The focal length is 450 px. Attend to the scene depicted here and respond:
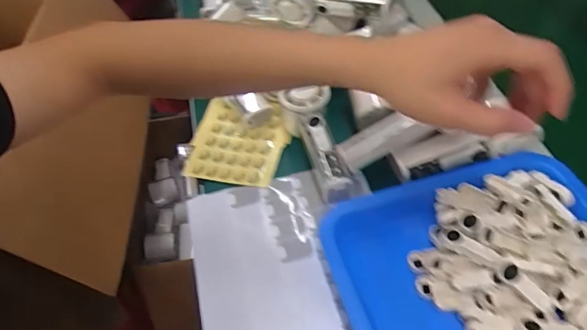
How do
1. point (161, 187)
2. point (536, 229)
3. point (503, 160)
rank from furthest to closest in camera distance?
point (161, 187), point (503, 160), point (536, 229)

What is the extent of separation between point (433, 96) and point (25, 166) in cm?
37.7

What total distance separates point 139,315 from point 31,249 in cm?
61.0

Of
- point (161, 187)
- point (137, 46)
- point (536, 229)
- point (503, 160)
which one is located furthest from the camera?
point (161, 187)

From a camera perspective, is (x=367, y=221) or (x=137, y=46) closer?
(x=137, y=46)

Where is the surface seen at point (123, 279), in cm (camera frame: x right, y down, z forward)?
(-37.5, 25.3, 98.5)

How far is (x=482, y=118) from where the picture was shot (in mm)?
290

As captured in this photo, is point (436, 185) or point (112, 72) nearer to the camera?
point (112, 72)

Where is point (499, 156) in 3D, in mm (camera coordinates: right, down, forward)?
(218, -9, 471)

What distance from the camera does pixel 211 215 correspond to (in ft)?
1.573

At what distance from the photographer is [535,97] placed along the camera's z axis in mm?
300

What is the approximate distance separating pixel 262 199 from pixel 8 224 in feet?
0.819

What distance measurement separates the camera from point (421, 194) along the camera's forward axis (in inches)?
17.32

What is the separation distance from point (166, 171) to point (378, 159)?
2.539ft

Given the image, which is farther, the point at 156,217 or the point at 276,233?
the point at 156,217

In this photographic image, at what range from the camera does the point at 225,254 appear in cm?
44.9

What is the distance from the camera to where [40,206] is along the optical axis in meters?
0.452

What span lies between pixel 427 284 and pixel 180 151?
2.659 feet

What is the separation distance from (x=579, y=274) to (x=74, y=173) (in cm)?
49.1

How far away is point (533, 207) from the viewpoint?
0.425 metres

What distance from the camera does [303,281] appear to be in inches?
16.75

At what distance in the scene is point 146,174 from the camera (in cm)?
113.3

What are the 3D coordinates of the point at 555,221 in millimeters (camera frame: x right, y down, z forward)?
(250, 54, 424)
